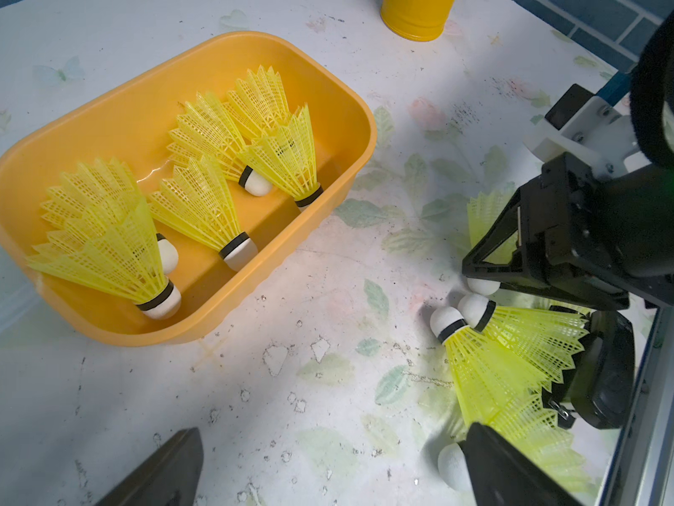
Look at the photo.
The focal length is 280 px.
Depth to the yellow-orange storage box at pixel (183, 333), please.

15.5 cm

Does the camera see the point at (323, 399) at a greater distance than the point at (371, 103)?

No

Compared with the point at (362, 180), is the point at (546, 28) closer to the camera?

No

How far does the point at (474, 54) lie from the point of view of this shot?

40.3 cm

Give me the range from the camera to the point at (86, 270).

16.1 cm

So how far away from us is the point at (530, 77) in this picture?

40.3 cm

